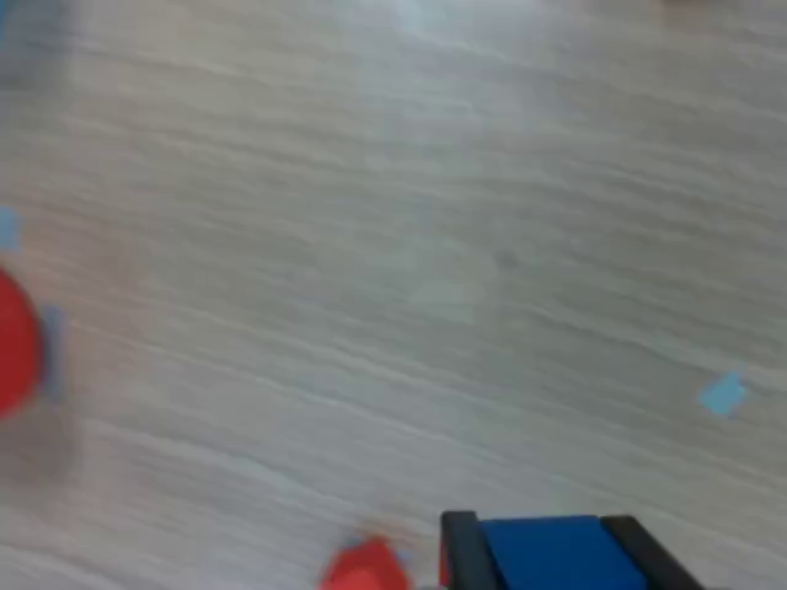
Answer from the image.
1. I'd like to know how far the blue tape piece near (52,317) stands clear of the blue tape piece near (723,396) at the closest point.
approx. 257 millimetres
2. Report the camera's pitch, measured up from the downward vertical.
approx. 20 deg
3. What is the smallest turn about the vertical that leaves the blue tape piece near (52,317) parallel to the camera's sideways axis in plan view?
approx. 83 deg
